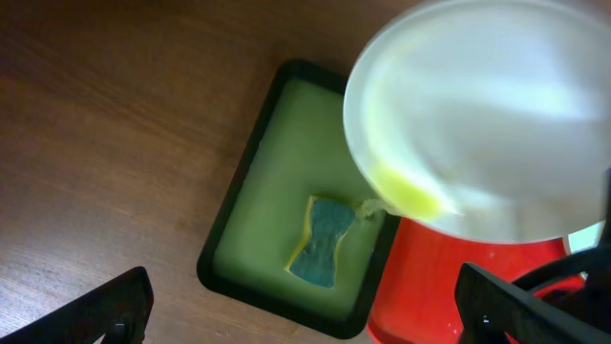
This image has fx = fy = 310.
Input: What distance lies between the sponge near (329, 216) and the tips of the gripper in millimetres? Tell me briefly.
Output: 268 millimeters, roughly.
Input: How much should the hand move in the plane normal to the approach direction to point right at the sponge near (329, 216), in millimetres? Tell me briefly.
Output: Go 27 millimeters right and 133 millimeters down.
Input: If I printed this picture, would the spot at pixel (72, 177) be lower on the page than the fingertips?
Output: No.
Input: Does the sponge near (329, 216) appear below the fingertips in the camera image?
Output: No.
